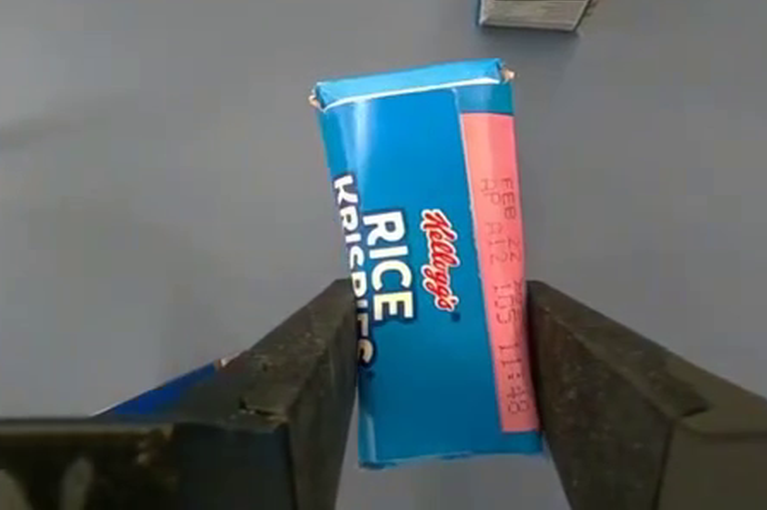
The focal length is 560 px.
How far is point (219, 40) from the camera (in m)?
0.239
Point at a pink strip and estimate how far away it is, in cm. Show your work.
Pixel: (485, 127)
Edge pixels: (486, 113), (515, 432)
Size in the image = sqrt((515 - 486)^2 + (432 - 113)^2) = 320 px
Actual size: about 5.6 cm
Depth = focal length * actual size / size in the image = 560 * 5.6 / 320 = 9.8 cm
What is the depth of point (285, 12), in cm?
23.5
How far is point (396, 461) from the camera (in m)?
0.098
